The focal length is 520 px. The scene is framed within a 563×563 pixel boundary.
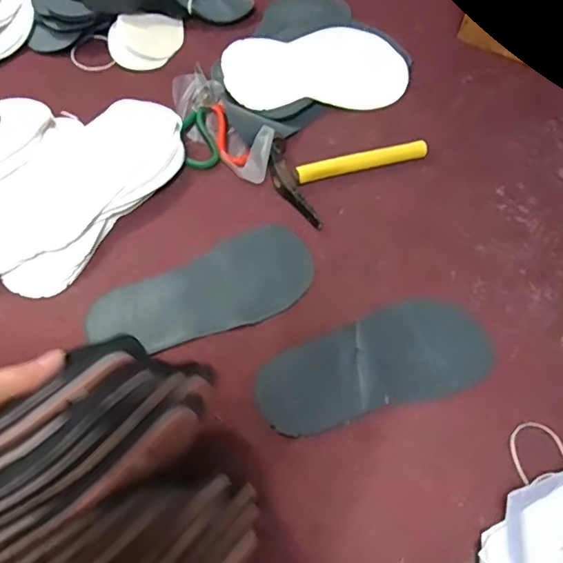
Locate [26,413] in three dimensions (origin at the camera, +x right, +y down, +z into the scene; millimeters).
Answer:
(-187, 97, 379)

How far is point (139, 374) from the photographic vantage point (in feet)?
1.30

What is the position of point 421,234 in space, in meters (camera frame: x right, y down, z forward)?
(0.161, -0.054, 0.595)

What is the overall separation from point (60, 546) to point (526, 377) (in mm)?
431

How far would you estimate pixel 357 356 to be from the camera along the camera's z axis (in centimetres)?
50.7

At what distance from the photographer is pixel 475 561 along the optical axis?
0.42 m

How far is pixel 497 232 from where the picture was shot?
601 mm

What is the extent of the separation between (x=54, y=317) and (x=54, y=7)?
0.46m

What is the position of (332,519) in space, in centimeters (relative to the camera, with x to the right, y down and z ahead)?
(4.3, 20.3, 44.0)

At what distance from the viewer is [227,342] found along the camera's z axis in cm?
50.4

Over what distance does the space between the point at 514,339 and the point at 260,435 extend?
27.7cm

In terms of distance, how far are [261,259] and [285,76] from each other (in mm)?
272

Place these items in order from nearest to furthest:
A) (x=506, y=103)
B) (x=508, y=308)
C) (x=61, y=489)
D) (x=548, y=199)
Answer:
(x=61, y=489), (x=508, y=308), (x=548, y=199), (x=506, y=103)

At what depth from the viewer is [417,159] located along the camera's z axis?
64.5 centimetres

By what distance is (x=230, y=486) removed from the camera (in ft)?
1.25

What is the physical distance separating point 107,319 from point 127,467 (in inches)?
7.39

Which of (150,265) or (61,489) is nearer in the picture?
(61,489)

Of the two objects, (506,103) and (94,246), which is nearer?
(94,246)

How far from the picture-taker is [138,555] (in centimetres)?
33.7

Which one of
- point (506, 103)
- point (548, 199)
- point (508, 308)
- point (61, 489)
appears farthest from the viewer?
point (506, 103)

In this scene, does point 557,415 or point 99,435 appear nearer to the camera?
point 99,435

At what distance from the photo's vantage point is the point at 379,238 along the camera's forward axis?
590 millimetres

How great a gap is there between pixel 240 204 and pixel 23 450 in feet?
1.11
